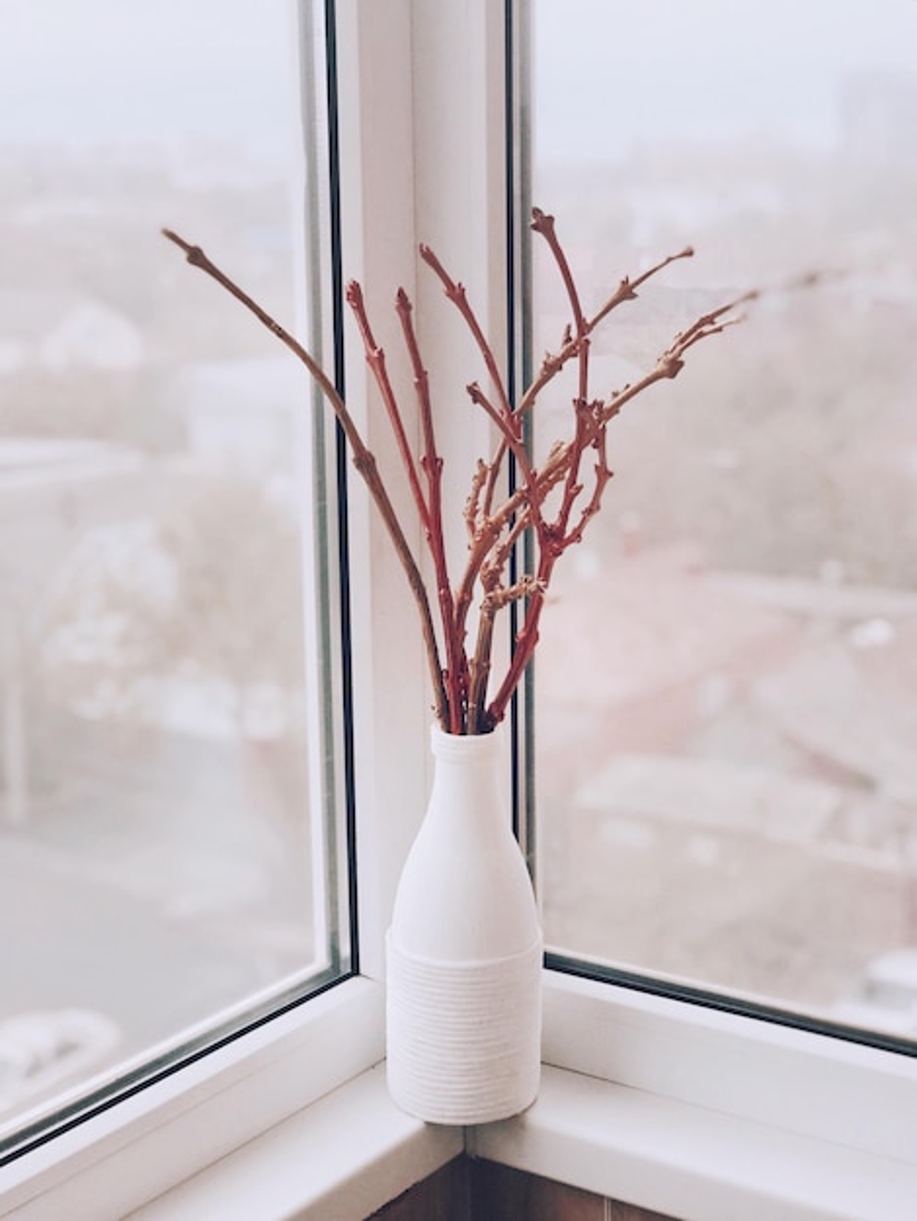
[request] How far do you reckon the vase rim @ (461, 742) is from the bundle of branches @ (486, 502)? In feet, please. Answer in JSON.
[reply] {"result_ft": 0.4}
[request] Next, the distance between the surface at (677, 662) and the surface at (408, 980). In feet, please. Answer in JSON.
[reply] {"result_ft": 0.8}
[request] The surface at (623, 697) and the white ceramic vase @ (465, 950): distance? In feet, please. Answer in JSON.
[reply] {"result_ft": 0.6}
